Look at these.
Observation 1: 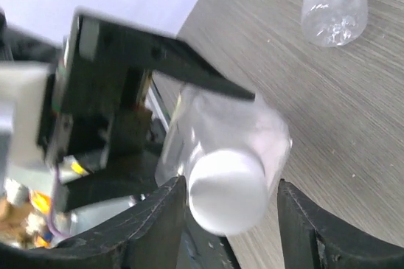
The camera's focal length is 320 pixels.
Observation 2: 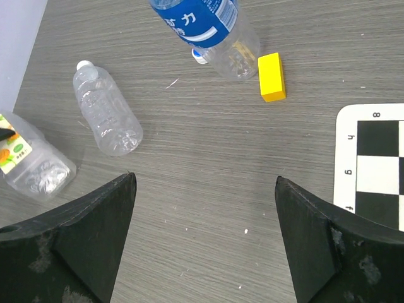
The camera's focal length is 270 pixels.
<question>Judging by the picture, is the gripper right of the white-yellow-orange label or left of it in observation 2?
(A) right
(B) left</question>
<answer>A</answer>
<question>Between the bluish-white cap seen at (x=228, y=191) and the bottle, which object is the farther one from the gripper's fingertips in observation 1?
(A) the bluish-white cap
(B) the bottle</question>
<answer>B</answer>
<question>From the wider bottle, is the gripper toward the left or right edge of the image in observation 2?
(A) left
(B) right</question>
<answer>B</answer>
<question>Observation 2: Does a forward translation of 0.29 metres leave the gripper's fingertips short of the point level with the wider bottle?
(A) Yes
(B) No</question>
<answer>B</answer>
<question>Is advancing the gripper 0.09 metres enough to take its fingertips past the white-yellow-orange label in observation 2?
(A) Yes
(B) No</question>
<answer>B</answer>
